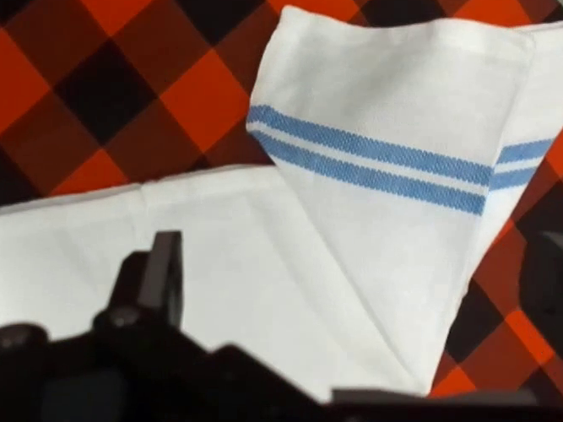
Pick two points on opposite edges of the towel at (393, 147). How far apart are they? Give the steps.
Real size: about 16.9 cm
Opposite edges: (258, 76), (511, 210)
Size in pixels = sqrt((511 - 258)^2 + (210 - 76)^2) = 286 px
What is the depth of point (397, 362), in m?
0.36
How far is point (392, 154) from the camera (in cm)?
30.9
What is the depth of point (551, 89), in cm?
36.8
